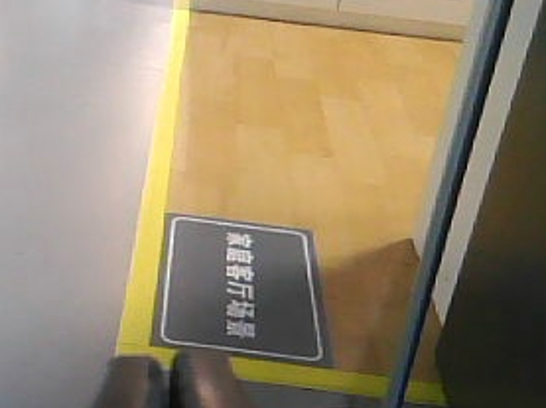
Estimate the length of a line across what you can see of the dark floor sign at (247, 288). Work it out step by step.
Actual size ~ 29.2 cm
Edges: (161, 278), (319, 298)
Apparent size = sqrt((319 - 161)**2 + (298 - 278)**2) = 159 px
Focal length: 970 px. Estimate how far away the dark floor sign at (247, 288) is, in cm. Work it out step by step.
Depth = focal length * actual size / apparent size = 970 * 29.2 / 159 = 178.1 cm
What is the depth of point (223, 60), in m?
2.83
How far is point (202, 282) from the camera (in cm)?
179.4
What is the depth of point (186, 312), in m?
1.71
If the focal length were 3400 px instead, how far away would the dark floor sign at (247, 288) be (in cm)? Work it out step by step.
Depth = focal length * actual size / apparent size = 3400 * 29.2 / 159 = 624.4 cm
